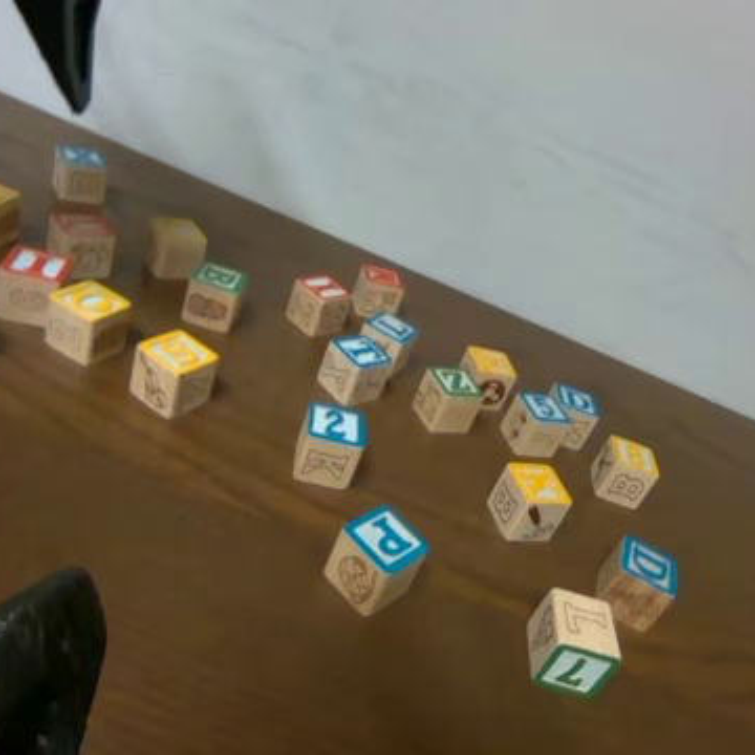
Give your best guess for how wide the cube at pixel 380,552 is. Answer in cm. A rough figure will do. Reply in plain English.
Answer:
roughly 4 centimeters
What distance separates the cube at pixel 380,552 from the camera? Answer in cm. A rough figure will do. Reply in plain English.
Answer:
I'd say 29 centimeters.
